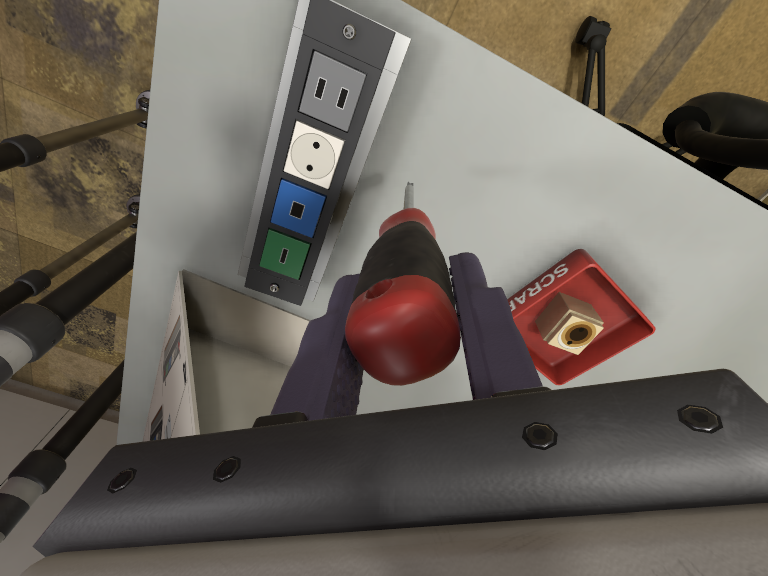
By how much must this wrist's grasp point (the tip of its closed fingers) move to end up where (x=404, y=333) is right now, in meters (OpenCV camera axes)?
(-0.005, 0.013, -0.052)

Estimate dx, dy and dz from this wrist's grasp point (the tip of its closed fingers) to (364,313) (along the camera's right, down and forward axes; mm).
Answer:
(-15, 8, -48)

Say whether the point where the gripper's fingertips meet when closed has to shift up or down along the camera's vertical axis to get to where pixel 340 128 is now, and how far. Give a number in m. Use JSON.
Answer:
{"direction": "up", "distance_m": 0.119}

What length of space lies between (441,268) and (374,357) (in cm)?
4.0

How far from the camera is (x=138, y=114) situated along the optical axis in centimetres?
93.1

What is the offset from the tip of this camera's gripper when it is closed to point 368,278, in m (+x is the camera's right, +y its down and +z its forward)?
(-0.015, -0.002, -0.030)

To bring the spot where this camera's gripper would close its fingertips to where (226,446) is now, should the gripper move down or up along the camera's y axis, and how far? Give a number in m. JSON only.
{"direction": "down", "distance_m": 0.029}

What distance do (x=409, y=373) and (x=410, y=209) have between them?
95 mm

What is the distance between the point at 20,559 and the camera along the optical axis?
1249 millimetres

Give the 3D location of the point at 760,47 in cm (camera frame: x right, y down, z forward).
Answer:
(86.7, -55.4, 87.9)

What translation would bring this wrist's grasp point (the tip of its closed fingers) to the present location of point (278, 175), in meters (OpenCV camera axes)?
(-0.096, -0.091, 0.158)

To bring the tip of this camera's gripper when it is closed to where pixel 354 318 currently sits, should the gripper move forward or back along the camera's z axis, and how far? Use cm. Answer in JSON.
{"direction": "back", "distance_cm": 4.7}

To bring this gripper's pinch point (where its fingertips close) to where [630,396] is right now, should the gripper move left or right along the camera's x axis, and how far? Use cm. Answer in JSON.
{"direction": "right", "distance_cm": 2.7}

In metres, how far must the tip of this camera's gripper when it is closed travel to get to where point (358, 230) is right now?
0.245

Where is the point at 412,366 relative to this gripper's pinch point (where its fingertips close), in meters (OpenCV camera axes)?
(-0.002, 0.022, -0.047)

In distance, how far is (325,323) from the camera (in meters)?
0.121

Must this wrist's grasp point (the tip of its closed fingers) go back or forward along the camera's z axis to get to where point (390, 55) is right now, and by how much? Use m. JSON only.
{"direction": "forward", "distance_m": 0.120}

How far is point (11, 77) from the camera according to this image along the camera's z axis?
100.0 centimetres

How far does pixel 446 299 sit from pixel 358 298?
26mm

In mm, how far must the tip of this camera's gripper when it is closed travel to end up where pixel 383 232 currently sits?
33
